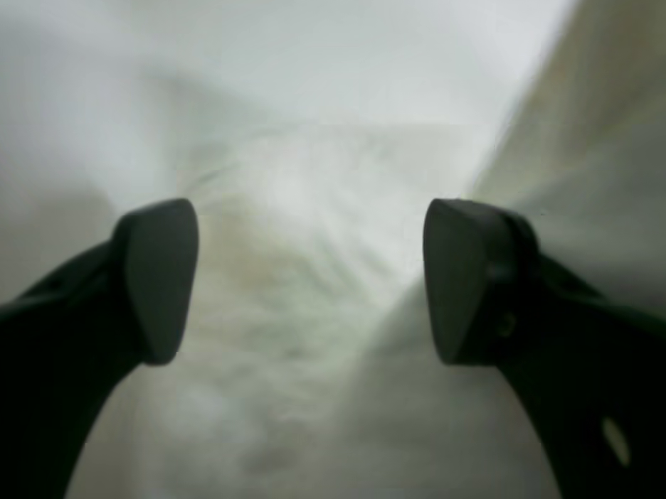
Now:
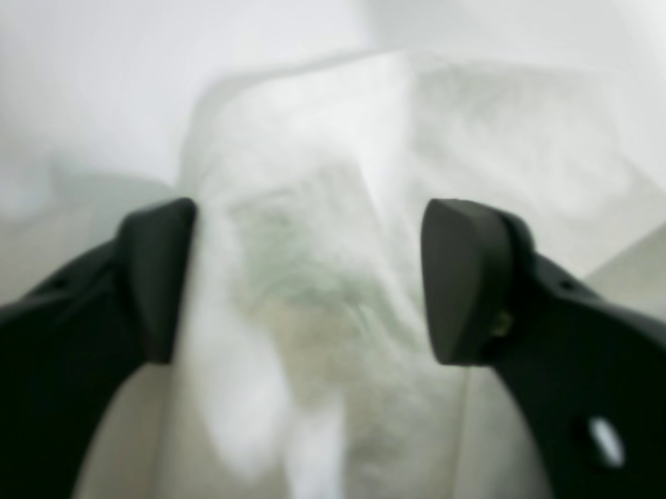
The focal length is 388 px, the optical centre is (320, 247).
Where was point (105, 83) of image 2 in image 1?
[155, 180]
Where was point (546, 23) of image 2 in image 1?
[438, 87]
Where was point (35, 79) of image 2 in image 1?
[119, 184]
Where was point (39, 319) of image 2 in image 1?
on the gripper
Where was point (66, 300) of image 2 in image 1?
on the gripper
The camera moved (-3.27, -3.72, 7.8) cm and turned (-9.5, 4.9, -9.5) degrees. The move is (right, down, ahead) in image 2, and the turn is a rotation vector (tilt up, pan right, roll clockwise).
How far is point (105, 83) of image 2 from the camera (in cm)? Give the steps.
Match in image 1: (155, 180)
Lens distortion: small
With the camera's turn undone = (155, 180) rotated by (9.5, -4.9, 9.5) degrees = (125, 75)
Shift in x = 125 - 105 = 20 px
Pixels from centre = 125 - 320 = -195 px
Depth = (focal length * move right - pixels from centre * move ahead) / shift = (388 * (-3.27) - (-195) * 7.8) / 20 = (-1268.76 - (-1521)) / 20 = 252.24 / 20 = 12.6 cm
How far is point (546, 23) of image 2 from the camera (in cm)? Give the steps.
Match in image 1: (438, 87)
Lens distortion: small
With the camera's turn undone = (438, 87) rotated by (9.5, -4.9, 9.5) degrees = (442, 32)
Shift in x = 442 - 546 = -104 px
Pixels from centre = 442 - 320 = 122 px
Depth = (focal length * move right - pixels from centre * move ahead) / shift = (388 * (-3.27) - 122 * 7.8) / (-104) = (-1268.76 - 951.6) / (-104) = -2220.36 / (-104) = 21.3 cm
